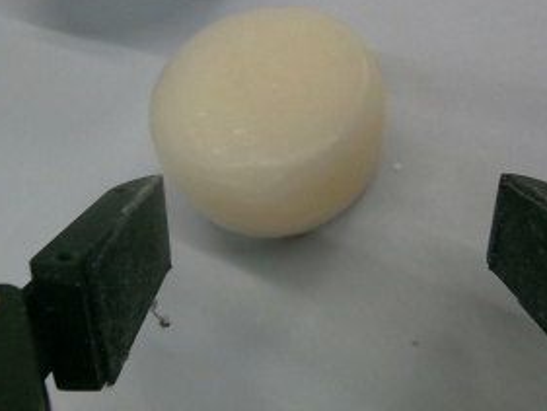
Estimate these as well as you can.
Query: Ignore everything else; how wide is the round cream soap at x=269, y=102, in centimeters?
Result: Approximately 6.2 centimeters.
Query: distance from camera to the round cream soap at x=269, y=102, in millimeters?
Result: Approximately 108 millimeters.
